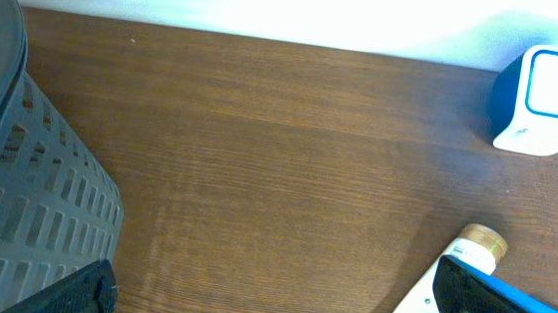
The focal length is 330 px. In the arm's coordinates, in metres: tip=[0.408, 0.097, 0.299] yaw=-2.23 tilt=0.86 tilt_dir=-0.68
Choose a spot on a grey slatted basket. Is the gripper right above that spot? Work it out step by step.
Grey slatted basket: pixel (40, 209)
Where the gripper would land: (266, 293)
Offset right in the picture ≈ -0.160 m
Offset up in the picture ≈ 0.048 m
Picture right, in the arm's axes = (cos(yaw), sin(yaw)) = (cos(-2.23), sin(-2.23)) = (-0.612, -0.790)
Picture up, in the arm's axes = (-sin(yaw), cos(yaw)) = (0.790, -0.612)
Move = offset right × picture right + offset up × picture up = -0.160 × (-0.612, -0.790) + 0.048 × (0.790, -0.612) = (0.136, 0.097) m
Target = tip + move = (0.408, 0.097) + (0.136, 0.097) = (0.544, 0.194) m
Length of the move = √(0.136² + 0.097²) = 0.167 m
Lined up (within 0.02 m)? 0.167 ≥ 0.02, so no
